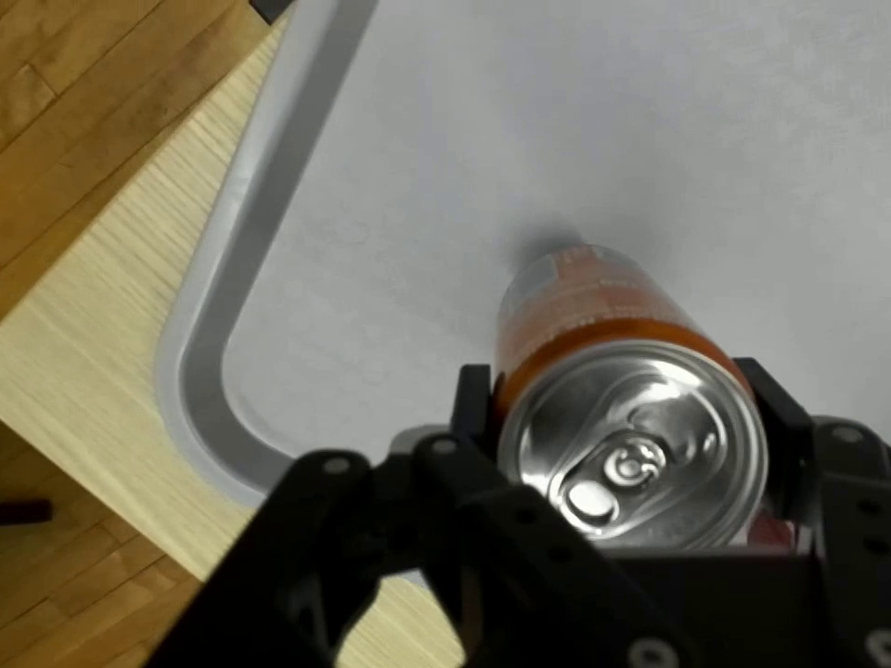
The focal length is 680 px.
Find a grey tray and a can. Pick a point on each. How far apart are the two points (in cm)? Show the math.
Grey tray: pixel (805, 147), depth ≈ 23.6 cm
Can: pixel (631, 439), depth ≈ 14.0 cm
Offset in the image plane ≈ 11.8 cm
Depth offset = 23.6 - 14.0 = 9.6 cm
Total distance = √(offset in the image plane² + depth offset²) = √(11.8² + 9.6²) = 15.2 cm
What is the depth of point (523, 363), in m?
0.146
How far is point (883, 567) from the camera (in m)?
0.081
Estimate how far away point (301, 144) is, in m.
0.237
